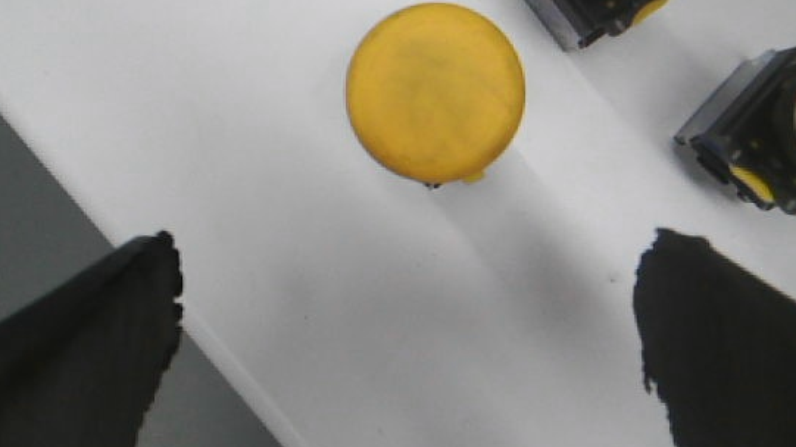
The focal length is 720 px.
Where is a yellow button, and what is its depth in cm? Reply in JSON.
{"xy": [434, 87], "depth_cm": 15.0}
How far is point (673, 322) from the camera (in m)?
0.113
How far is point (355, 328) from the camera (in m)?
0.219
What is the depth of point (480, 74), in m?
0.150
